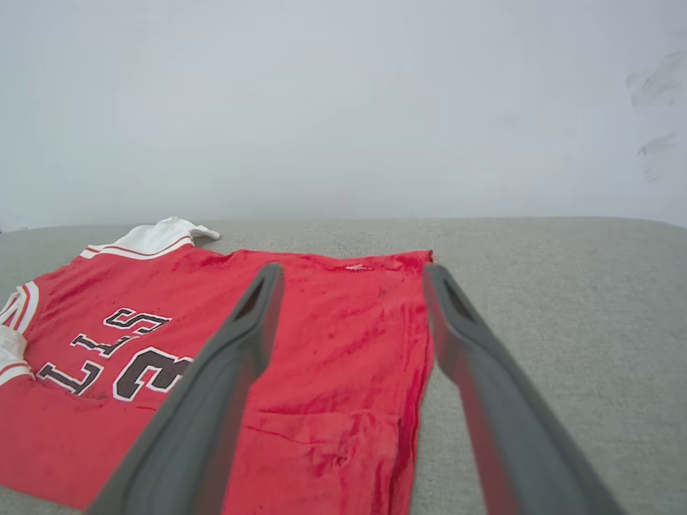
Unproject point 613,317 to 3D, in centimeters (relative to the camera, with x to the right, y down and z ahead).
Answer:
(20.6, 4.6, 25.9)

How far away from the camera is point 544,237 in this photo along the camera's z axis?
360mm

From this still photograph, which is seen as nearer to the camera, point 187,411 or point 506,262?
point 187,411

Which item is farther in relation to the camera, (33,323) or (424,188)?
(424,188)

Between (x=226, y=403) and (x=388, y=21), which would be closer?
(x=226, y=403)

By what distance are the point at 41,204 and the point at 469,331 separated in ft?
3.393

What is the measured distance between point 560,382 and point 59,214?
100.9cm

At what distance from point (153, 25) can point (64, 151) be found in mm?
354

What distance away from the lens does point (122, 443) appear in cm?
22.0

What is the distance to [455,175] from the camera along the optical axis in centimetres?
56.4

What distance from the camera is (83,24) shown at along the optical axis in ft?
1.757

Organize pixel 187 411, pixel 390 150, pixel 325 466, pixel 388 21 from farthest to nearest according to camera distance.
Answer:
pixel 390 150 → pixel 388 21 → pixel 325 466 → pixel 187 411

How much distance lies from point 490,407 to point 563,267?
0.303m

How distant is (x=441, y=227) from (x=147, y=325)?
318 millimetres

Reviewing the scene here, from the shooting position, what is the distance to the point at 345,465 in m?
0.193

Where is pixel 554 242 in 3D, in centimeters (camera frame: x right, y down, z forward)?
(21.6, -1.6, 35.3)

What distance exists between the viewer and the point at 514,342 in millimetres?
250

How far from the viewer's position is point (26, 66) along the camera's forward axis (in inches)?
23.42

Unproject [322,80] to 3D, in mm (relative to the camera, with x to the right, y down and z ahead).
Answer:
(-32, -267, 519)

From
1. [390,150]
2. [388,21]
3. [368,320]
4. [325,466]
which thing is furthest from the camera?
[390,150]

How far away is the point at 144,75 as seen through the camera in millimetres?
565

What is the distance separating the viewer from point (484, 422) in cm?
6.6

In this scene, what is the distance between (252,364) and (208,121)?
2.000 feet
